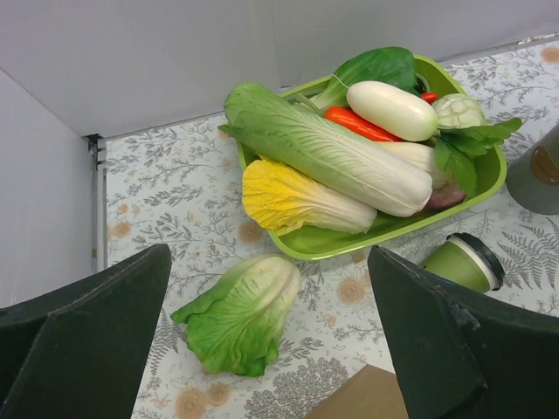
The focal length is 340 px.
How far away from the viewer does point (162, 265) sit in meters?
0.141

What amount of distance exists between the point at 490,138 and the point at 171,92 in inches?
19.73

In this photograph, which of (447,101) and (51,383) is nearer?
(51,383)

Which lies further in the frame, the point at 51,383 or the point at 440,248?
the point at 440,248

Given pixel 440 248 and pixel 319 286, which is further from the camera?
pixel 319 286

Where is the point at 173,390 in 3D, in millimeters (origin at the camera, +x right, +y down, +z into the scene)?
(-143, 256, 488)

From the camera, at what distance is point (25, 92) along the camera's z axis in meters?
0.536

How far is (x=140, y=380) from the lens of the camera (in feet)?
0.389

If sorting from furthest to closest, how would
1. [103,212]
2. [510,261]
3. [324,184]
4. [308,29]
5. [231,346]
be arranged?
[103,212], [308,29], [510,261], [324,184], [231,346]

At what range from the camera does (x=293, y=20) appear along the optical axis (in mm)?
522

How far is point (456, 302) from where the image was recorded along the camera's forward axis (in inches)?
3.30

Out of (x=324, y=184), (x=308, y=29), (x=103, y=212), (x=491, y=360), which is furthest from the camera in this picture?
(x=103, y=212)

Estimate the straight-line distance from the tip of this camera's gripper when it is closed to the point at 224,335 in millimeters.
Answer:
307

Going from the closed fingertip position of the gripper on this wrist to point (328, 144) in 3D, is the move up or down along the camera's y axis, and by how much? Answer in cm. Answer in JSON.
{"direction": "up", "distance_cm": 10.3}

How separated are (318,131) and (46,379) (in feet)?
1.326

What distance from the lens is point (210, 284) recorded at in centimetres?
53.7

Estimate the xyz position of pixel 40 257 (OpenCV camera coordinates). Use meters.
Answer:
(-0.332, 0.064, 0.485)

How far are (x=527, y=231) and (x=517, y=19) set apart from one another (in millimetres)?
386

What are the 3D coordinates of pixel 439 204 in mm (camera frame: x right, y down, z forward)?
(239, -11, 488)

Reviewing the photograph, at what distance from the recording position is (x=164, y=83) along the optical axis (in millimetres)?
582

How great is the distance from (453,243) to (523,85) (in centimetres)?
37.2

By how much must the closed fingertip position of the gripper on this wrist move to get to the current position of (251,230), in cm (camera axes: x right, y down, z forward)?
(-3.2, 1.0, 41.2)

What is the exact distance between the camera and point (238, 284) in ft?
1.454

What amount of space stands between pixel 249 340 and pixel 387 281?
344mm

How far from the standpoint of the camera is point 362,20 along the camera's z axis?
1.788 feet

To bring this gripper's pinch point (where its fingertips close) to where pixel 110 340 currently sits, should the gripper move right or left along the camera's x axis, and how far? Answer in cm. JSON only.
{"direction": "left", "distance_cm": 4.4}

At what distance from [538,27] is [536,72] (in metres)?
0.095
